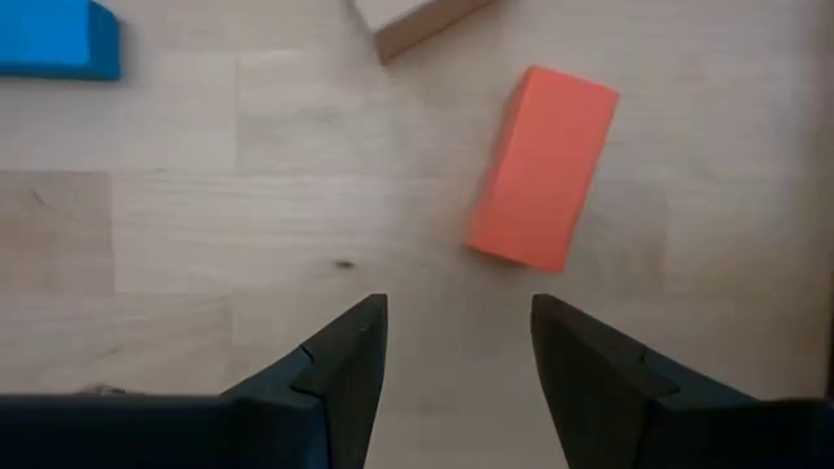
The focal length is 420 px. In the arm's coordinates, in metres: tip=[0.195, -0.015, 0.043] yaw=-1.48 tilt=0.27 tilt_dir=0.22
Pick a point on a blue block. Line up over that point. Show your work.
Blue block: at (59, 33)
Spot straight below the gripper: (451, 271)
Gap right in the picture ≈ -0.139 m
Gap up in the picture ≈ 0.087 m
Picture right, in the arm's axes = (cos(yaw), sin(yaw)) = (cos(-1.48), sin(-1.48)) = (0.091, -0.996)
Picture up, in the arm's axes = (-sin(yaw), cos(yaw)) = (0.996, 0.091)
Move = gap right × picture right + gap up × picture up = -0.139 × (0.091, -0.996) + 0.087 × (0.996, 0.091) = (0.074, 0.146) m
Target = tip + move = (0.195, -0.015) + (0.074, 0.146) = (0.269, 0.131) m
Distance to move = √(0.074² + 0.146²) = 0.164 m
Lined up before the move (within 0.02 m)? 0.164 ≥ 0.02, so no
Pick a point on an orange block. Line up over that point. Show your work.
Orange block: at (560, 116)
Spot straight below the gripper: (451, 271)
Gap right in the picture ≈ 0.034 m
Gap up in the picture ≈ 0.055 m
Picture right, in the arm's axes = (cos(yaw), sin(yaw)) = (cos(-1.48), sin(-1.48)) = (0.091, -0.996)
Picture up, in the arm's axes = (-sin(yaw), cos(yaw)) = (0.996, 0.091)
Move = gap right × picture right + gap up × picture up = 0.034 × (0.091, -0.996) + 0.055 × (0.996, 0.091) = (0.058, -0.029) m
Target = tip + move = (0.195, -0.015) + (0.058, -0.029) = (0.253, -0.044) m
Distance to move = √(0.058² + (-0.029)²) = 0.065 m
Lined up before the move (within 0.02 m)? 0.065 ≥ 0.02, so no
